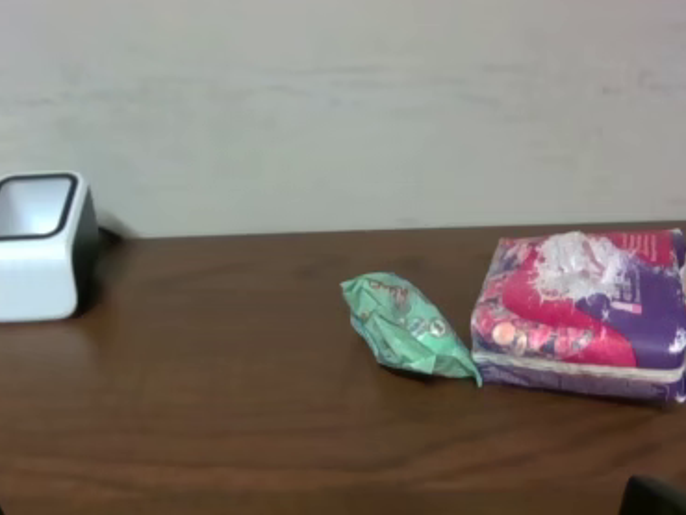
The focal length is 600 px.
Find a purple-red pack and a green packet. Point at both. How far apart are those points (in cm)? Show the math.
Purple-red pack: at (579, 319), depth ≈ 35.7 cm
Green packet: at (403, 326), depth ≈ 39.4 cm
Difference in the image plane ≈ 9.9 cm
Depth difference = 39.4 − 35.7 = 3.7 cm
Straight-line distance = √(difference in the image plane² + depth difference²) = √(9.9² + 3.7²) = 10.6 cm
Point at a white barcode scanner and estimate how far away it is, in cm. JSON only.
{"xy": [32, 243], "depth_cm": 45.4}
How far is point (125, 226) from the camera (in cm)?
61.0
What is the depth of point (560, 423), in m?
0.35
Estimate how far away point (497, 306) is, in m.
0.39
